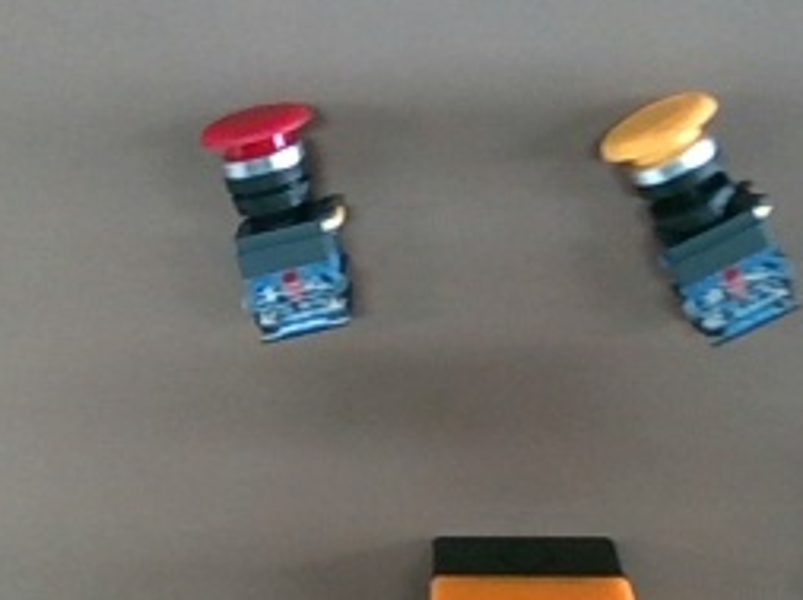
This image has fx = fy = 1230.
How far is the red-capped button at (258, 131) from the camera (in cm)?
41.0
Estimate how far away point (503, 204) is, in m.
0.44
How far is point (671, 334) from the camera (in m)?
0.45
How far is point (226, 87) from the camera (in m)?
0.43
